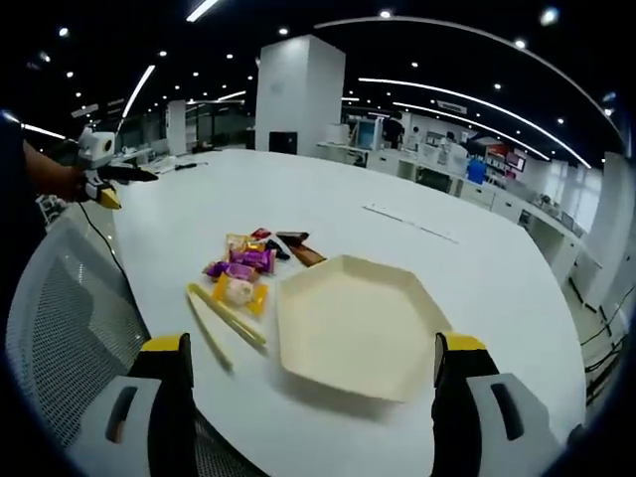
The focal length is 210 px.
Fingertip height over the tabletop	9.3 centimeters
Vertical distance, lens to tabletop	20.6 centimeters
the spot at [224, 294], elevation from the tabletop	1.7 centimeters
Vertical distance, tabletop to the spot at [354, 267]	2.0 centimeters
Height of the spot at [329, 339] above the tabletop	0.0 centimeters
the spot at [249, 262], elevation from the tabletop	1.6 centimeters
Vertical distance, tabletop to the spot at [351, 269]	1.6 centimeters
